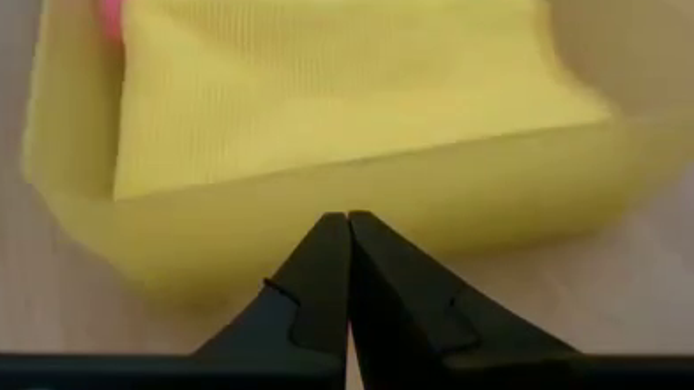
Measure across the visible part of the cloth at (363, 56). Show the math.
Actual span ≈ 14.4 cm
Edge pixels: (122, 96), (548, 27)
Apparent span = √((548 - 122)² + (96 - 27)²) = 432 px
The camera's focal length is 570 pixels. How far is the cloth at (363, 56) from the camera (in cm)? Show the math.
Depth = focal length · actual span / apparent span = 570 · 14.4 / 432 = 19.0 cm
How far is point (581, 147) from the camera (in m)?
0.14
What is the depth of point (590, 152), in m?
0.14
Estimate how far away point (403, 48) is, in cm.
18.5
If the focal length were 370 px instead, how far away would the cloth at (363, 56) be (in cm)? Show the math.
Depth = focal length · actual span / apparent span = 370 · 14.4 / 432 = 12.3 cm
